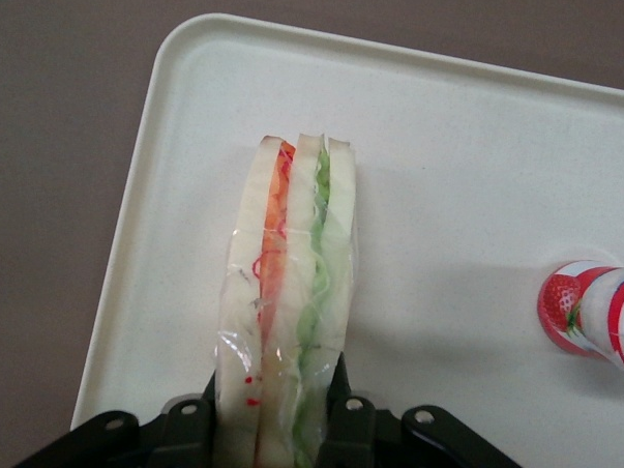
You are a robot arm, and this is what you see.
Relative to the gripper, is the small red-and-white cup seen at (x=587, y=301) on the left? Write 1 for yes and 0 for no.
0
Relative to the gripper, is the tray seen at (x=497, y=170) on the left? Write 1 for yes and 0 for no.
0
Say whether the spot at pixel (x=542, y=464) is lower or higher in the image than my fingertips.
Lower.
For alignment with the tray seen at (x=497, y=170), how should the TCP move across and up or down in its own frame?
Right by 11 centimeters / up by 7 centimeters.
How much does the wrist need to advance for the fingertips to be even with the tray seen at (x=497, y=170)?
6 centimeters.
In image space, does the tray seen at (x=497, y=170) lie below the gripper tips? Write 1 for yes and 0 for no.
0.
